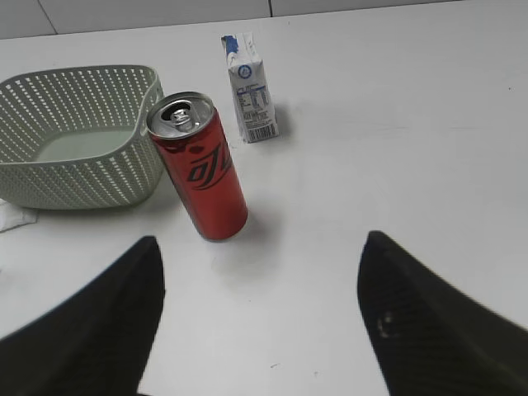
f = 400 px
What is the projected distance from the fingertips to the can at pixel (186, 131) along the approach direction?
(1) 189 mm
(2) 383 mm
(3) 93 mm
(1) 189 mm
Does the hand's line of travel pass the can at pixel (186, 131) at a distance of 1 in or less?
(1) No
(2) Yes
(1) No
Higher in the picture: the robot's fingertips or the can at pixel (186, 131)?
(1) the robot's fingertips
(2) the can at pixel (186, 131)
(2) the can at pixel (186, 131)
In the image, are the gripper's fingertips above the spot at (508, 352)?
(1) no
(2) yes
(2) yes
